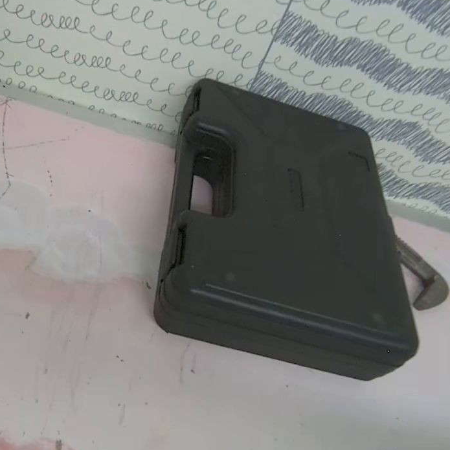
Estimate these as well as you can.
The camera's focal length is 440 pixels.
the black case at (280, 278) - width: 18.4 cm.
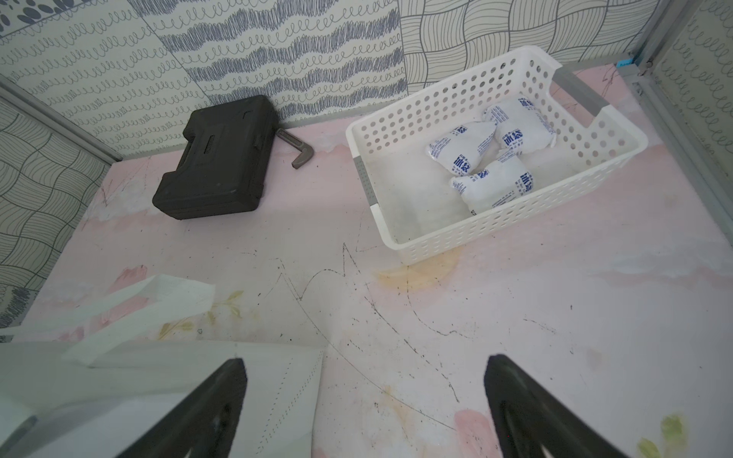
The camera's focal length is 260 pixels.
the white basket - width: 29.8 cm.
